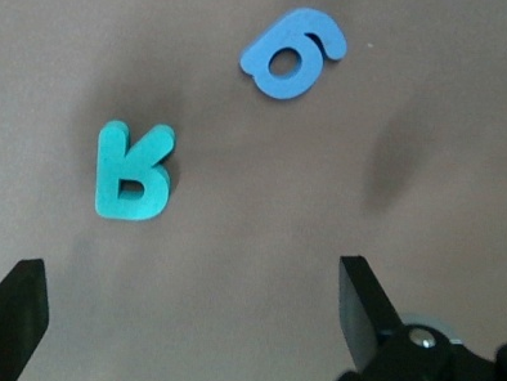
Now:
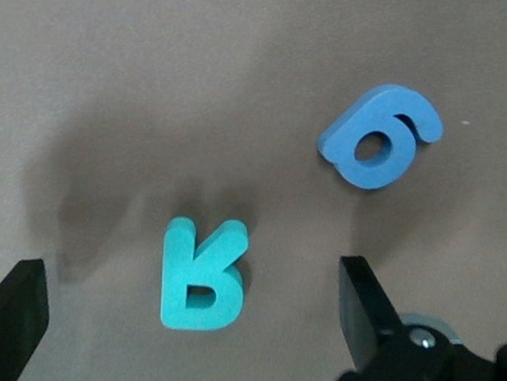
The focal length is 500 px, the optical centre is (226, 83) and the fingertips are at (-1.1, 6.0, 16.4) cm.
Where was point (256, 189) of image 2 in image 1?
[183, 96]
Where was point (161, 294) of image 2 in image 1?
[96, 187]
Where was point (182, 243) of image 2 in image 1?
[114, 143]
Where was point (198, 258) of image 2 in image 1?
[129, 155]
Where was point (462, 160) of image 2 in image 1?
[365, 78]
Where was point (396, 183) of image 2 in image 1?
[305, 94]
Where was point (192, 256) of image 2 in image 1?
[123, 154]
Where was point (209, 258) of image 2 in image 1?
[138, 156]
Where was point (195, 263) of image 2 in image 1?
[126, 160]
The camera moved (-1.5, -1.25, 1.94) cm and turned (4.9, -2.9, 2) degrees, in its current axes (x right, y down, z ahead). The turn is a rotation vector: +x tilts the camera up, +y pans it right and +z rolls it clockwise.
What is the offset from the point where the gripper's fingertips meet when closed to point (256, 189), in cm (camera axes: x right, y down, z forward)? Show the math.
Match in image 1: (183, 96)
Lens distortion: small
Corrected for the turn = (183, 96) rotated by (-4.9, 2.9, -2) degrees = (209, 140)
Shift in y = 140 - 189 = -49 px
Pixels from centre = 140 - 83 = 57 px
Depth = (focal length · move down - pixels from centre · move ahead) / shift = (500 · (-1.25) - 57 · 1.94) / (-49) = (-625 - 110.58) / (-49) = -735.58 / (-49) = 15.0 cm
Right of the camera = (x - centre x) · depth / focal length = (256 - 226) · 15.0 / 500 = 0.9 cm
Down from the camera = (y - centre y) · depth / focal length = (189 - 83) · 15.0 / 500 = 3.2 cm
Offset = (right, down, depth) - fingertips = (0.9, 3.2, 15.0) - (-1.1, 6.0, 16.4) = (2.0, -2.8, -1.4) cm
Between the fingers? no
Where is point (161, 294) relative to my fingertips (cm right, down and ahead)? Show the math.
Match in image 1: (96, 187)
Lens distortion: small
Corrected for the turn = (96, 187) rotated by (-4.9, 2.9, -2) degrees = (125, 235)
Shift in y = 235 - 294 = -59 px
Pixels from centre = 235 - 83 = 152 px
Depth = (focal length · move down - pixels from centre · move ahead) / shift = (500 · (-1.25) - 152 · 1.94) / (-59) = (-625 - 294.88) / (-59) = -919.88 / (-59) = 15.6 cm
Right of the camera = (x - centre x) · depth / focal length = (161 - 226) · 15.6 / 500 = -2.0 cm
Down from the camera = (y - centre y) · depth / focal length = (294 - 83) · 15.6 / 500 = 6.6 cm
Offset = (right, down, depth) - fingertips = (-2.0, 6.6, 15.6) - (-1.1, 6.0, 16.4) = (-0.9, 0.6, -0.8) cm
Between the fingers? yes
